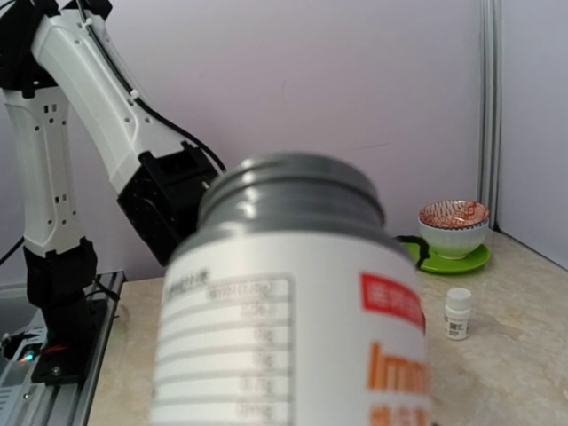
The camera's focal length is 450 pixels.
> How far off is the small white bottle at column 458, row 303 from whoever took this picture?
51.1 centimetres.
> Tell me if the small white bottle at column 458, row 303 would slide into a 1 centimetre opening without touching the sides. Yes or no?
No.
